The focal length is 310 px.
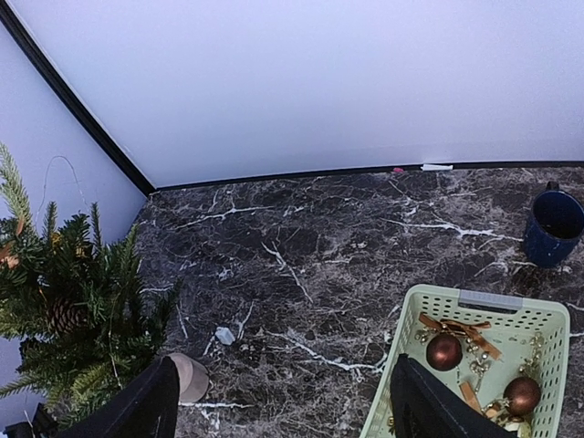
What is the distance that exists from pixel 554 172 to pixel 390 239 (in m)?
0.359

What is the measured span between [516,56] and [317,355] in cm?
55.8

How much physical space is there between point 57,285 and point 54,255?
0.030 m

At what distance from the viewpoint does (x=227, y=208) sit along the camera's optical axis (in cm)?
70.3

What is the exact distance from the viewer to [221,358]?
0.476 metres

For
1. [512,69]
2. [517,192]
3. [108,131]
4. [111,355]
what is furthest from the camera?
[108,131]

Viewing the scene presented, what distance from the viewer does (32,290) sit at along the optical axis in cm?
22.4

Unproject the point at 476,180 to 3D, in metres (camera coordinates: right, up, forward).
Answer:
(0.353, 0.072, 0.495)

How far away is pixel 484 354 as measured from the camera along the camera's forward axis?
0.322 meters

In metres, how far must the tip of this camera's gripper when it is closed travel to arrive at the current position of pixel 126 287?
0.249

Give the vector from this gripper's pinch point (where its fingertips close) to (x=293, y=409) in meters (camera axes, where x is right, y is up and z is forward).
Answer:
(0.013, -0.214, 0.290)

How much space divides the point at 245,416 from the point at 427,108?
58.6 cm

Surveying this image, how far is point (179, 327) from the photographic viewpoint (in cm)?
54.6

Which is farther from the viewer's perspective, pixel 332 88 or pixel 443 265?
pixel 332 88

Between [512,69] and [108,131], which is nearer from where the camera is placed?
[512,69]

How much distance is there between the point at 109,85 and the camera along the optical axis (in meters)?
0.629

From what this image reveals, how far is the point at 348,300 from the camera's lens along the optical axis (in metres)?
0.460

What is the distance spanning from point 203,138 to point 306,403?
0.596 metres

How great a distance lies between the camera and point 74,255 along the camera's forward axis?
264 mm

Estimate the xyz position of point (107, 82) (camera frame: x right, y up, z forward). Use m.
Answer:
(-0.426, 0.331, 0.623)

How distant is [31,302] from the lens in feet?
0.723

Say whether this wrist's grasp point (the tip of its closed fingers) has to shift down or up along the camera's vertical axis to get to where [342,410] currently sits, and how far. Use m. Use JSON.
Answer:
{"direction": "down", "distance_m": 0.202}

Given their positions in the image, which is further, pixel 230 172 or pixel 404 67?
pixel 230 172

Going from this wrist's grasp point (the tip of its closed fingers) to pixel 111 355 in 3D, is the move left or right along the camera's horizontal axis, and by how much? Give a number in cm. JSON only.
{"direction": "left", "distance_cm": 15.9}

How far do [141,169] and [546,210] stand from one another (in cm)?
98.5

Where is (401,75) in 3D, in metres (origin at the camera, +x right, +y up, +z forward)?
(0.194, 0.239, 0.456)

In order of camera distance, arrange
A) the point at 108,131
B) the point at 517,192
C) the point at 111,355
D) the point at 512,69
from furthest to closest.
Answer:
the point at 108,131 > the point at 517,192 > the point at 512,69 > the point at 111,355
